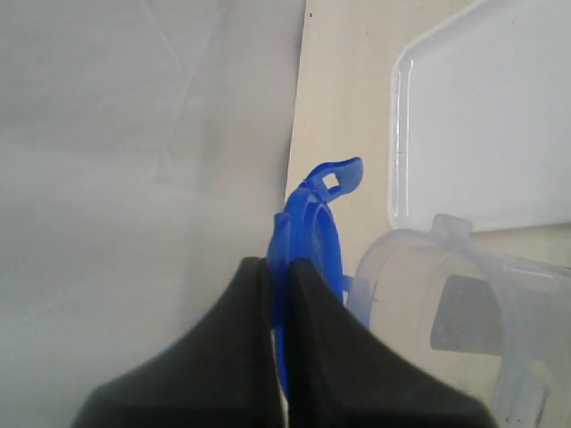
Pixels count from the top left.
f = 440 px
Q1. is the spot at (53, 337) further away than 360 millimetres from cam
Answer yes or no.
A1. yes

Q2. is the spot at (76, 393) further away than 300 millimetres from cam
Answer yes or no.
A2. yes

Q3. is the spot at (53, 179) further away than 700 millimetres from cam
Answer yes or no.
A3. no

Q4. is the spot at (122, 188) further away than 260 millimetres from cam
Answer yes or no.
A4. yes

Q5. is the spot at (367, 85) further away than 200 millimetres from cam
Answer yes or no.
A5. yes

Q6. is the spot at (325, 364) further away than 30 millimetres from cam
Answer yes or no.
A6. yes

